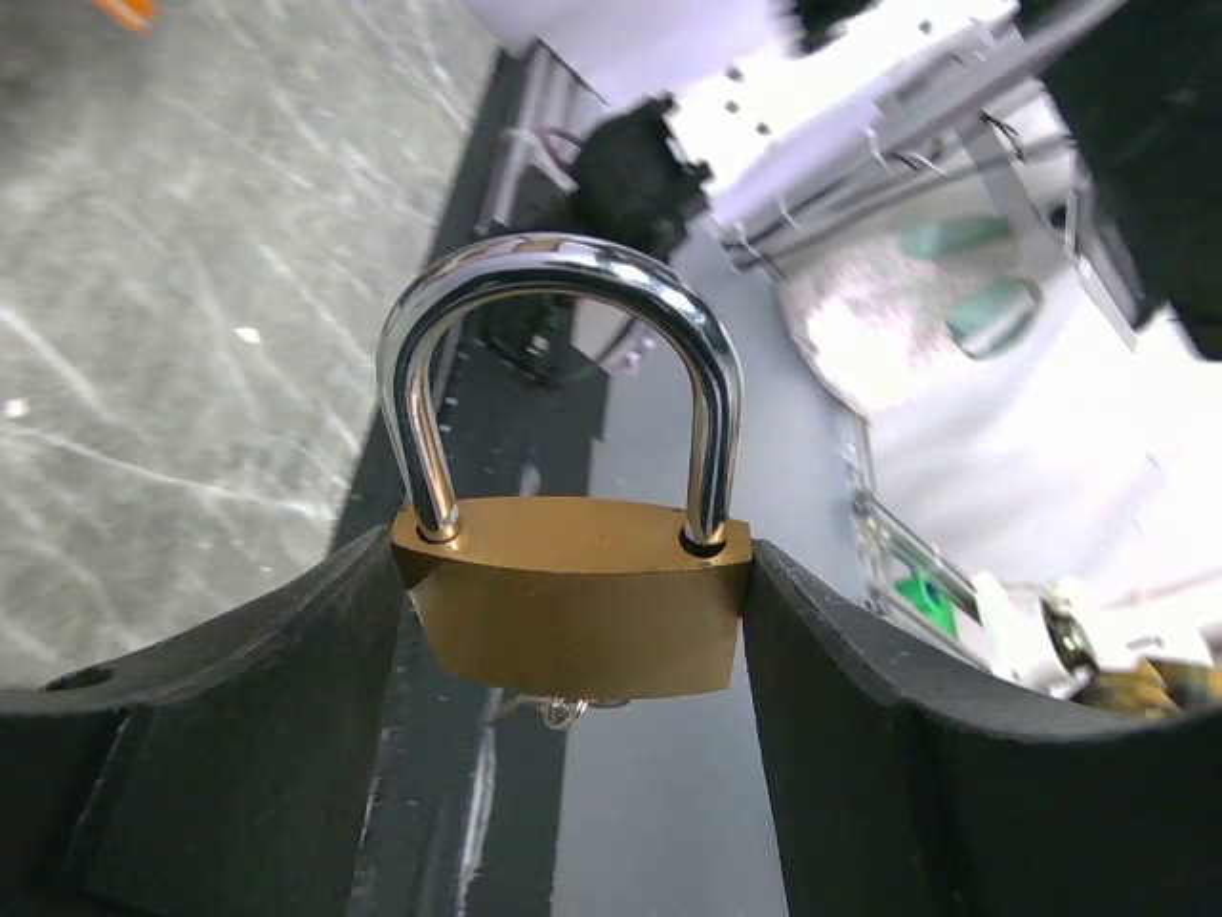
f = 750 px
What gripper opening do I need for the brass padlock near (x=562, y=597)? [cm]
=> Around 5.5 cm
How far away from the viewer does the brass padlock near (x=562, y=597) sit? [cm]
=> Around 13.4 cm
